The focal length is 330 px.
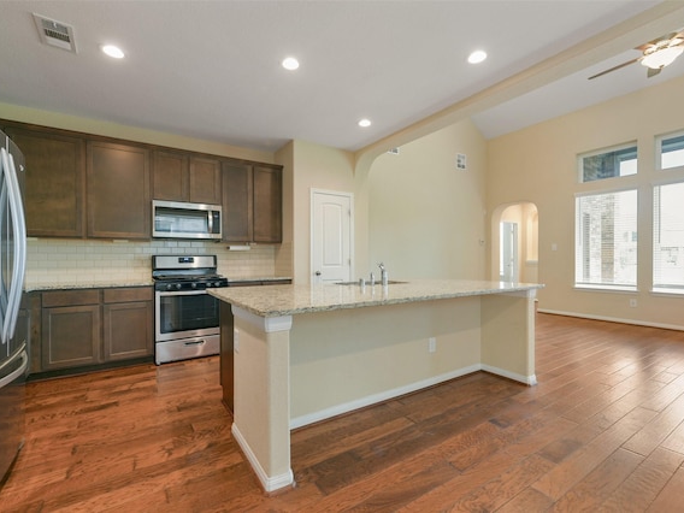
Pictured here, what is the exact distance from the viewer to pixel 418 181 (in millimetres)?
6507

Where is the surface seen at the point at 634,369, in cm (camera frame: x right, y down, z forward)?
(295, 114, 338)

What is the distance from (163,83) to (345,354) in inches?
114

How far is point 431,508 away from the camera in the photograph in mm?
1524

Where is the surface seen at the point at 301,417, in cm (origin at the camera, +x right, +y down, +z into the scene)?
(-28, 112, 229)

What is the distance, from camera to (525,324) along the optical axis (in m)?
3.01

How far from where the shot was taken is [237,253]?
475 centimetres

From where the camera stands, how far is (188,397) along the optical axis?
2733 millimetres

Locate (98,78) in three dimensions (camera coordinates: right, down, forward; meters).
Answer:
(-2.16, -1.57, 2.86)

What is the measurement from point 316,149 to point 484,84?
7.65 ft

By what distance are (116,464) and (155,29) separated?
2.79 metres

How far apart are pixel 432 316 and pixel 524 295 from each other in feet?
2.80

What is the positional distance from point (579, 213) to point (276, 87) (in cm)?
601

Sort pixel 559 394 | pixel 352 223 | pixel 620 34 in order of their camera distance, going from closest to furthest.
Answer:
1. pixel 620 34
2. pixel 559 394
3. pixel 352 223

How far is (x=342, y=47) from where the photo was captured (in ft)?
8.23

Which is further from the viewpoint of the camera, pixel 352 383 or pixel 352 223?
pixel 352 223

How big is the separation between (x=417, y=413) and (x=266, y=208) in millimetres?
3300

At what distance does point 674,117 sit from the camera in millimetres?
5060

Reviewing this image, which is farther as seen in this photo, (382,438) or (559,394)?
(559,394)

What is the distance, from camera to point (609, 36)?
2.34m

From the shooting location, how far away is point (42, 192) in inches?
129

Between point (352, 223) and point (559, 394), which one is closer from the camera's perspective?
point (559, 394)

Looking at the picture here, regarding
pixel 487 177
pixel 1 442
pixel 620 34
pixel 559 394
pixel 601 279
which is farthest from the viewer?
pixel 487 177
